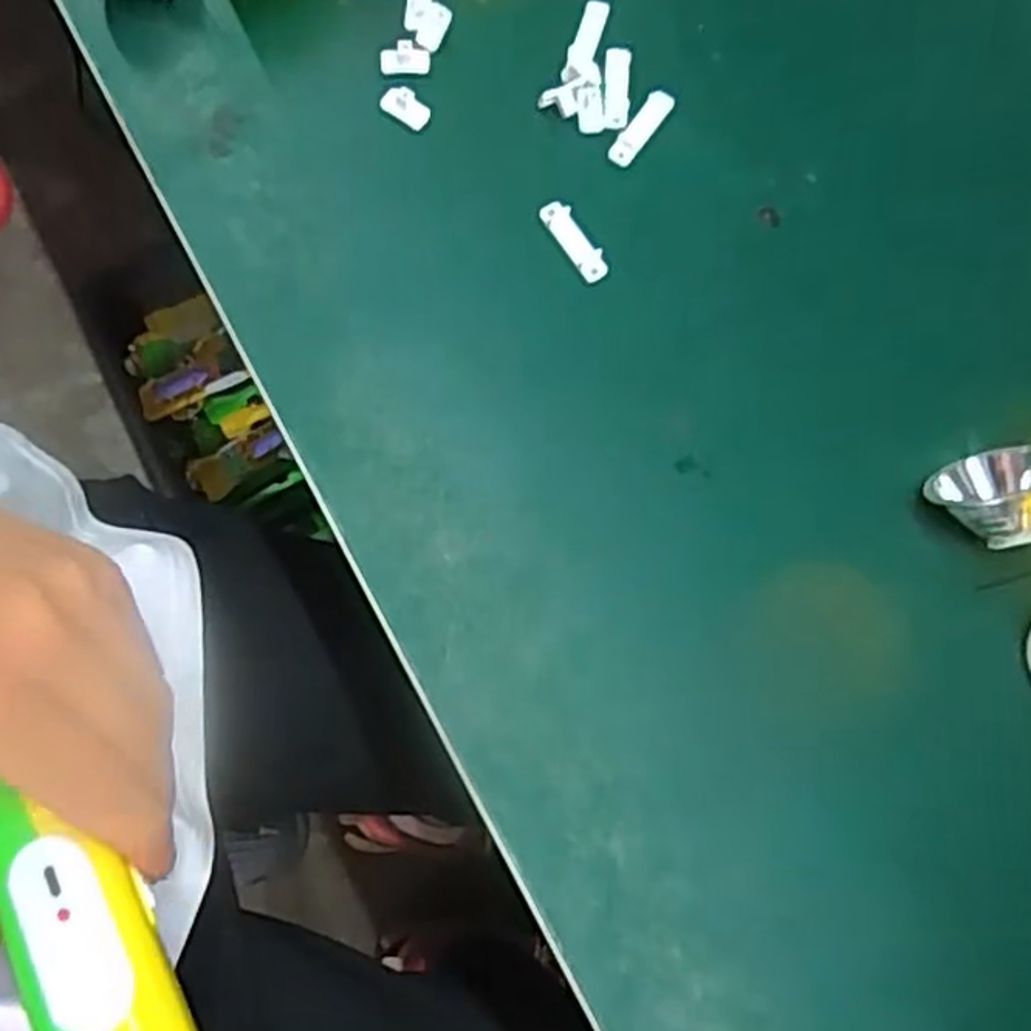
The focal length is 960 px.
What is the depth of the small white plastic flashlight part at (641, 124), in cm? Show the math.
Edges: (668, 93), (613, 164)
True size ≈ 3.7 cm
Apparent size = √((668 - 613)² + (164 - 93)²) = 90 px
Depth = focal length × true size / apparent size = 960 × 3.7 / 90 = 39.5 cm
